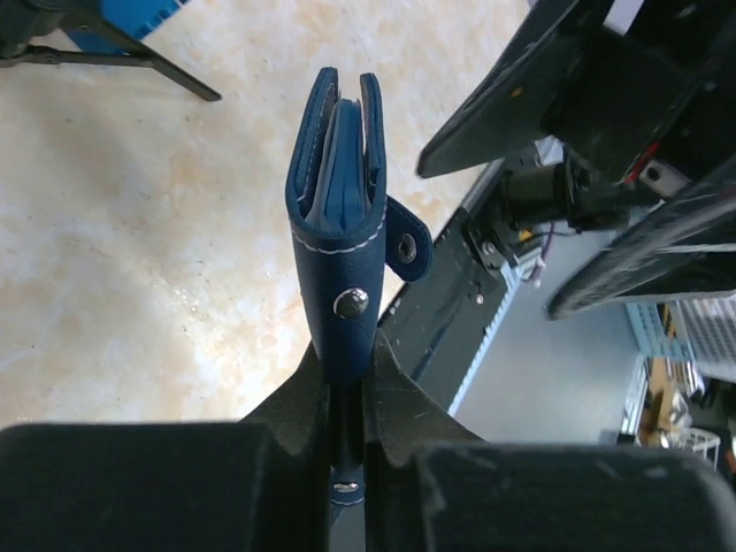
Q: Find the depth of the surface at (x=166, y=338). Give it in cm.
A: Close to 26.6 centimeters.
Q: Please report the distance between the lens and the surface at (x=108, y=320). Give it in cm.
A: Roughly 24.4 centimeters.
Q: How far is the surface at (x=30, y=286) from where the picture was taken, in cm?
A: Around 21.9 centimeters.
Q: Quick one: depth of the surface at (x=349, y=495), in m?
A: 0.116 meters.
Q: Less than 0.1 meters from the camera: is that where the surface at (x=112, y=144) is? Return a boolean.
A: false
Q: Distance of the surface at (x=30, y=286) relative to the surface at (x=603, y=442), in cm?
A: Straight line: 76.5 centimeters.
